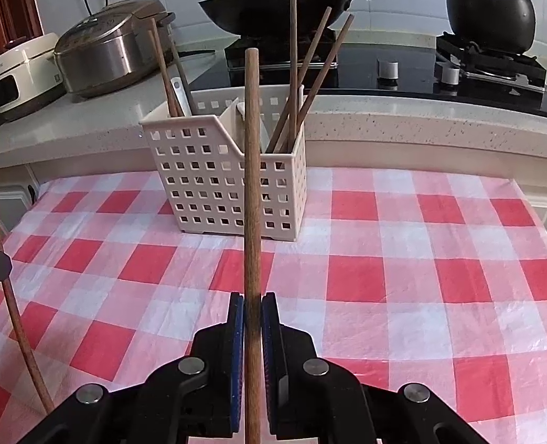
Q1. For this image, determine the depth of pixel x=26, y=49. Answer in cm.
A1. 64.0 centimetres

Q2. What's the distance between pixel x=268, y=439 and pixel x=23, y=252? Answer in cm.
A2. 43.2 centimetres

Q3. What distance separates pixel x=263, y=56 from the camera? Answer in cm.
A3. 55.3 centimetres

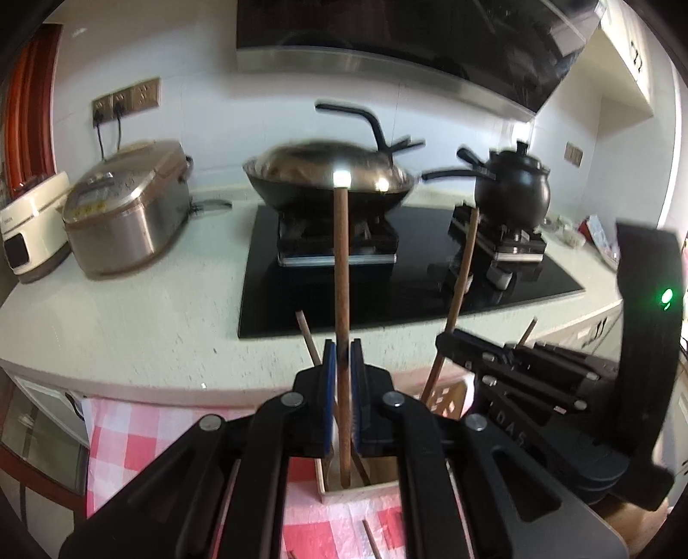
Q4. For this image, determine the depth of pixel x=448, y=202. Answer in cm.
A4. 81.9 centimetres

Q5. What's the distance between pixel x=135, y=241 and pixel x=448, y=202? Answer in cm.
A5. 88.0 centimetres

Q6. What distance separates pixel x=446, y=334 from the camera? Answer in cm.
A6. 17.2 centimetres

